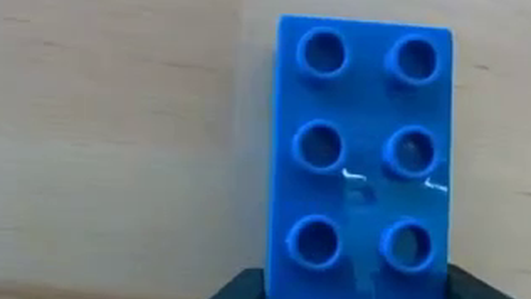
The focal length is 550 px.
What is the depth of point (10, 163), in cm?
11.1
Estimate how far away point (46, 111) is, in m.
0.112
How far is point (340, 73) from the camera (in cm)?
9.8
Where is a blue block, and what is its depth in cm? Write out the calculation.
Location: (363, 71)
Endpoints: (271, 197), (448, 204)
Apparent size = √((448 − 271)² + (204 − 197)²) = 177 px
True size ≈ 3.2 cm
Depth = focal length × true size / apparent size = 550 × 3.2 / 177 = 9.9 cm
